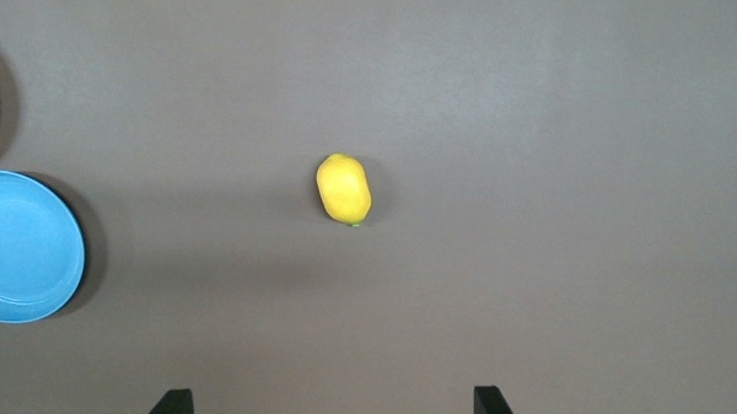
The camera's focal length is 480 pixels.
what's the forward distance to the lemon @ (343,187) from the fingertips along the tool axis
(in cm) 40.6
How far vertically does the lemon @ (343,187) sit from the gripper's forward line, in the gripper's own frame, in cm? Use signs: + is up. 5.2
